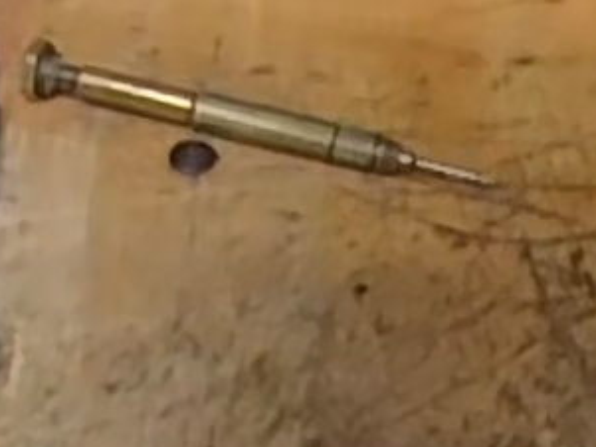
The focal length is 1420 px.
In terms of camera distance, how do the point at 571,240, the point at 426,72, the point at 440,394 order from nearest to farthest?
the point at 440,394, the point at 571,240, the point at 426,72

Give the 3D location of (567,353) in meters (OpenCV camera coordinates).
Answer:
(0.055, 0.026, 0.292)

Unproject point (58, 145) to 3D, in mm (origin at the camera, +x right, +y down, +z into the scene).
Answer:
(-55, -18, 325)

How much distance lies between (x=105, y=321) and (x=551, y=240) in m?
0.098

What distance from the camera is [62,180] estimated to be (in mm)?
318

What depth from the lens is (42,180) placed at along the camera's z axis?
31.7 cm

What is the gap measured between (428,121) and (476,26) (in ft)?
0.121

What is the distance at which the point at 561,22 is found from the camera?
362 millimetres

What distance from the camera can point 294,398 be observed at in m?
0.283

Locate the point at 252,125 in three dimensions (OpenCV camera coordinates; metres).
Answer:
(-0.010, -0.023, 0.326)

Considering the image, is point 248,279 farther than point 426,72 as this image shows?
No

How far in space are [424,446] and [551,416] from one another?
2.6cm

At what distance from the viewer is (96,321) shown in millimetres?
293

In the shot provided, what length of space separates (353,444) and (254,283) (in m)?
0.044

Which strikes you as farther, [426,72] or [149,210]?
[426,72]

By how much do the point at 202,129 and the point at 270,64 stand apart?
30mm

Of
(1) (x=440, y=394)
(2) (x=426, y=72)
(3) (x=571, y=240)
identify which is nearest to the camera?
(1) (x=440, y=394)

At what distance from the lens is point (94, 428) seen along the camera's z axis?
27.6 cm

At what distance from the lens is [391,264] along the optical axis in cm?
30.6

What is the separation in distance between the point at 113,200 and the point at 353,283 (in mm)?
57

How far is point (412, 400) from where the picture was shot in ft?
0.931

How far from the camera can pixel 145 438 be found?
274mm
